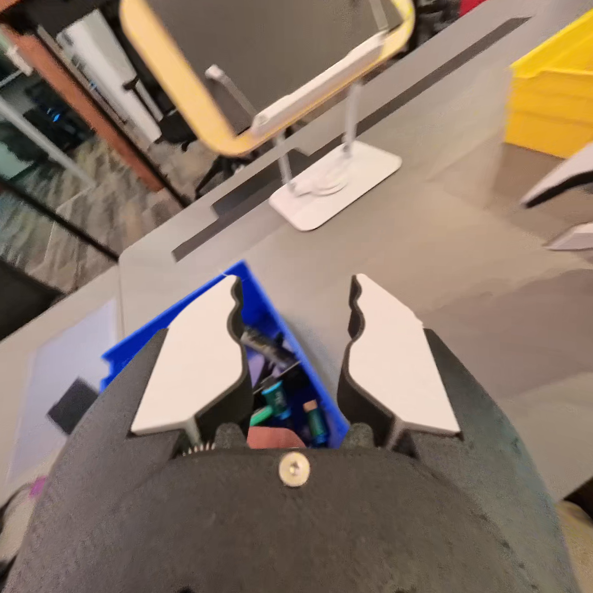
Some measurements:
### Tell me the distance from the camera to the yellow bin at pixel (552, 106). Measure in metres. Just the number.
0.314

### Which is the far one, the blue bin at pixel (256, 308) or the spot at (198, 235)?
spot at (198, 235)

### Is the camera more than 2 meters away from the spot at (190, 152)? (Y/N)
Y

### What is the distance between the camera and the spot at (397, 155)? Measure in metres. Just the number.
0.469

